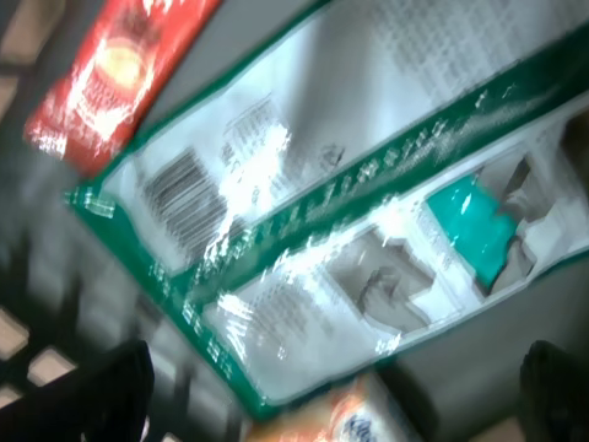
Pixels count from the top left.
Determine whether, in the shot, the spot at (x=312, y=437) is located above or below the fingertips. Below
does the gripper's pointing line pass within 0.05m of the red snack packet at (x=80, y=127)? No
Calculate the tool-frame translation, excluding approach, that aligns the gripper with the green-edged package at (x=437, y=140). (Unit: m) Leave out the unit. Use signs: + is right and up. 0.037, 0.036
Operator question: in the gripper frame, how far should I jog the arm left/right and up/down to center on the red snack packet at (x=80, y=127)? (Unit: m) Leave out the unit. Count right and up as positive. -0.097, 0.038
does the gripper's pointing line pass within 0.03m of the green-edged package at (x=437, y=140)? No
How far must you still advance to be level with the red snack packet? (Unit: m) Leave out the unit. 0.082
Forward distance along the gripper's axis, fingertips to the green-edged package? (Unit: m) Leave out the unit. 0.067
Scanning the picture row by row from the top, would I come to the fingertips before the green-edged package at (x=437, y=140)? No
